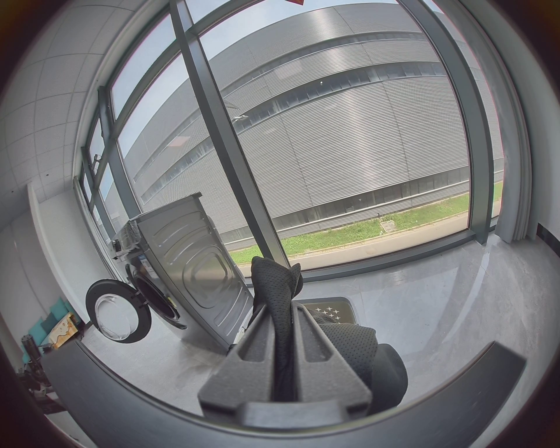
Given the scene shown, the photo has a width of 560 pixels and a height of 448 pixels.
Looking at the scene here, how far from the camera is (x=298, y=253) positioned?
3.458 ft

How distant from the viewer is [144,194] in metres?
1.260

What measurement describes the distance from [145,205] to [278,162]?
1.560 meters

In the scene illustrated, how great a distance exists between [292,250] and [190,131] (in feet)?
3.646

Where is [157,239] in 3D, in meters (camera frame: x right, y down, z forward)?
(-0.457, 0.057, 0.466)

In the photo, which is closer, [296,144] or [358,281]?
[296,144]

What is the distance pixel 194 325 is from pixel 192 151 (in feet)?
3.487

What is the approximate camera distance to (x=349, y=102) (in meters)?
0.586

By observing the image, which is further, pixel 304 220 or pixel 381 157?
pixel 304 220

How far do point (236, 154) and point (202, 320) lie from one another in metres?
0.838

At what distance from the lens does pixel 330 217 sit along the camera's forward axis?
0.885 m

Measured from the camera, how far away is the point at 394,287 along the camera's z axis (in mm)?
698

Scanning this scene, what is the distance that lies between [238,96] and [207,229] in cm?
74.9

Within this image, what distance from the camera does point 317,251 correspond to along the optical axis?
1017mm

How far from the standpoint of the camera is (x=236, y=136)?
781mm

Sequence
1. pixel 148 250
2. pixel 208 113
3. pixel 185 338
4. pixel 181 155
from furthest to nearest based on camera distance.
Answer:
pixel 181 155
pixel 185 338
pixel 208 113
pixel 148 250

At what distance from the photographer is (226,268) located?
77.7 cm

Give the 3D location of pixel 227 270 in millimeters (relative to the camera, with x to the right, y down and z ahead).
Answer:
(-290, 254, 772)

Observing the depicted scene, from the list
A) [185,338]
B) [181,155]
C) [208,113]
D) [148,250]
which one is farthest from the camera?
[181,155]

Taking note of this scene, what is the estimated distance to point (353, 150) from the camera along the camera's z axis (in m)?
0.685

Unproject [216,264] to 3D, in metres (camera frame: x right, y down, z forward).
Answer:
(-0.325, 0.208, 0.715)

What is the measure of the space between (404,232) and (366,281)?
1.338ft
